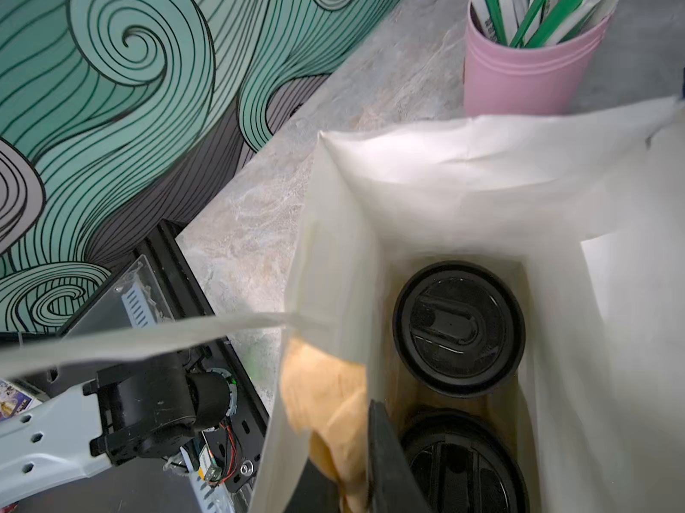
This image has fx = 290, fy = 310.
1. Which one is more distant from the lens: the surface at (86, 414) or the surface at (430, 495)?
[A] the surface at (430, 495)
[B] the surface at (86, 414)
[B] the surface at (86, 414)
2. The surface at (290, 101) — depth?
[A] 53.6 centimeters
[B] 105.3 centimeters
[A] 53.6 centimeters
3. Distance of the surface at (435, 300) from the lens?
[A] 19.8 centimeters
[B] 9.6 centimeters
[A] 19.8 centimeters
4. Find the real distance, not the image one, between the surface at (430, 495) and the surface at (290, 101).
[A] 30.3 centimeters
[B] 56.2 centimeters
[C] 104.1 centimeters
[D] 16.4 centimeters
[B] 56.2 centimeters
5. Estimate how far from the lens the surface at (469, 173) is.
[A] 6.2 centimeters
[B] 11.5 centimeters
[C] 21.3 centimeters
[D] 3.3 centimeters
[B] 11.5 centimeters
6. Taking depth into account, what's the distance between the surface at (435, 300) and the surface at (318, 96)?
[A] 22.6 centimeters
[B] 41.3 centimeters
[B] 41.3 centimeters
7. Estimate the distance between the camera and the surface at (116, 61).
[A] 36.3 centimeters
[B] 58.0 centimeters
[A] 36.3 centimeters
